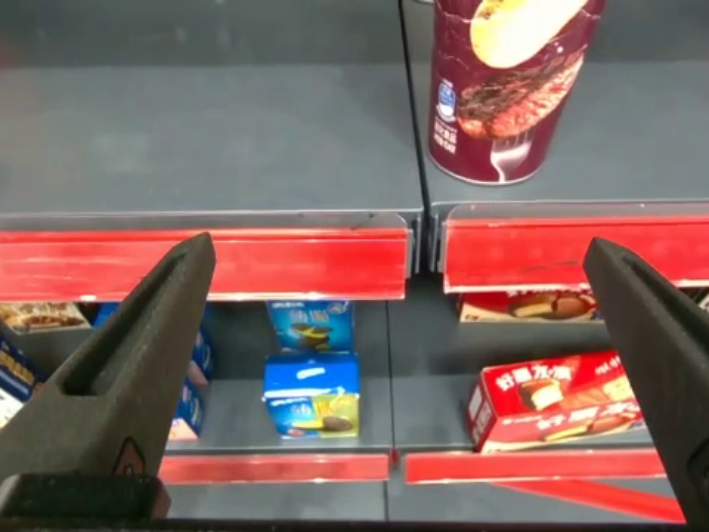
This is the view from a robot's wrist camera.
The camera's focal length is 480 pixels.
What depth would a depth sensor at the camera report for the maroon chip can? (Unit: inches) Format: JSON
Answer: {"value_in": 8.0}
Answer this for the image: point 666,441 closer to the camera than point 384,197? Format: JSON
Answer: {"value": true}
is there a red strip here
Format: JSON
Answer: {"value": true}
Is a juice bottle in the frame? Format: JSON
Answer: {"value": false}
Is point 677,405 located more distant from the camera compared to point 451,356? Format: JSON
Answer: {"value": false}
